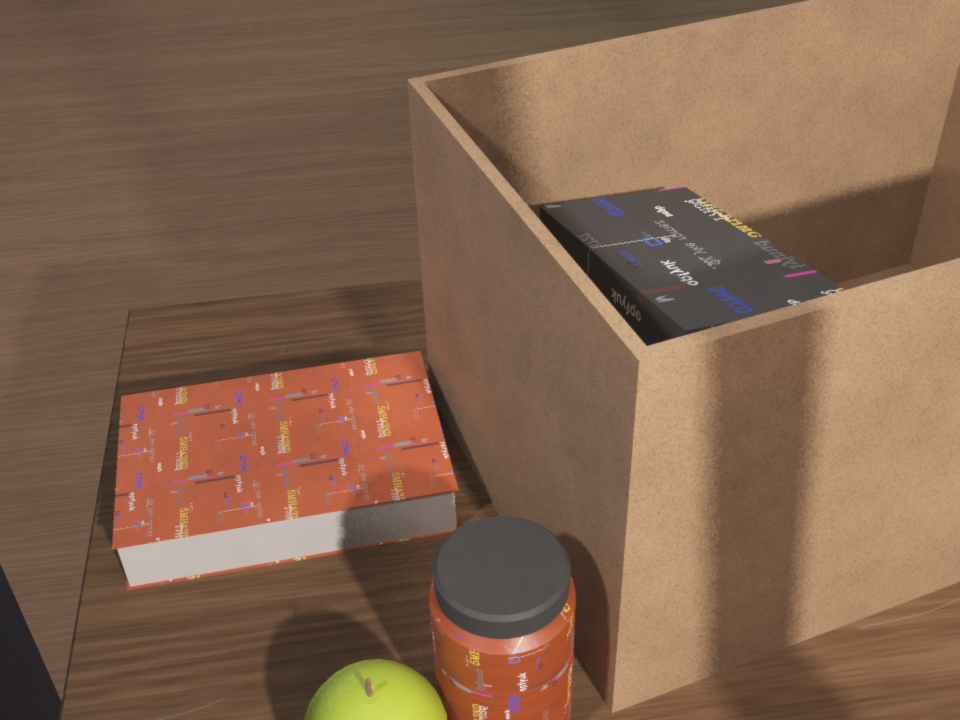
the book at pixel (279, 469) observed depth	637 mm
the spot at (40, 545)–the jar at pixel (503, 622) distance	1173 mm
the jar at pixel (503, 622) camera depth	461 mm
viewer distance to the spot at (315, 453)	646 mm
deeper of the spot at (338, 355) and the spot at (569, 599)	the spot at (338, 355)
